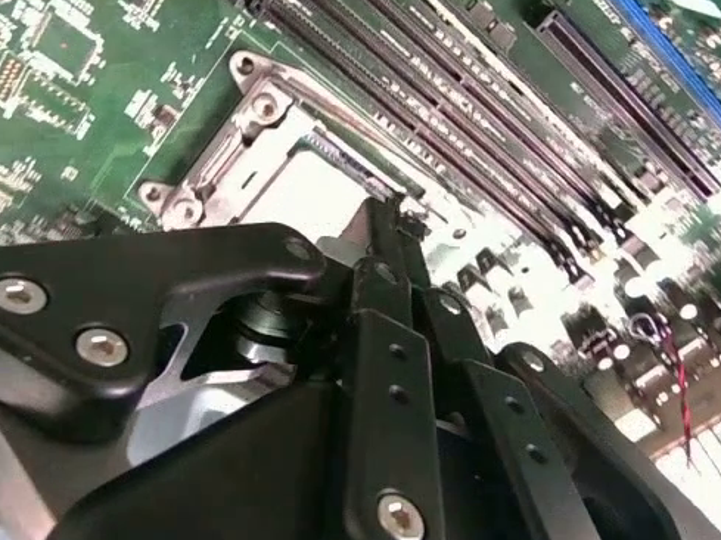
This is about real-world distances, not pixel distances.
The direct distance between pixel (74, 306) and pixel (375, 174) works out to 134 millimeters.
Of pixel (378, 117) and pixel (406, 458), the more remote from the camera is pixel (378, 117).
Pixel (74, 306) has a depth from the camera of 74 millimeters.
